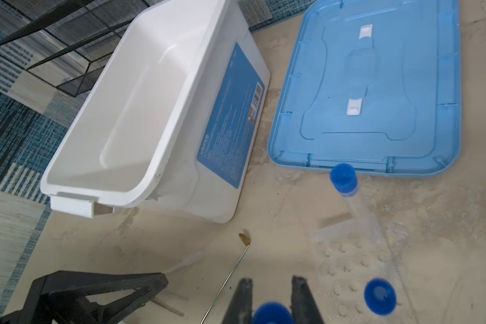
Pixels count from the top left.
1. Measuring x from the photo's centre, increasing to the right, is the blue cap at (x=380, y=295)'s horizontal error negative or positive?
positive
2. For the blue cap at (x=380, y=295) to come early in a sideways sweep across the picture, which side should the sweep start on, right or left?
right
